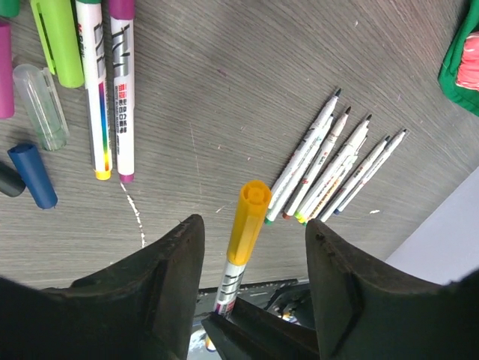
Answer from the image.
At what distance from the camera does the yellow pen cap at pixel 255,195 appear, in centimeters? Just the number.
12.3
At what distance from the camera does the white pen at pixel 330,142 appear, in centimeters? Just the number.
30.6
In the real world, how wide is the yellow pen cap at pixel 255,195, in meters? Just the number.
0.011
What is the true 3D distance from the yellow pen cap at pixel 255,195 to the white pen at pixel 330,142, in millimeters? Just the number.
200
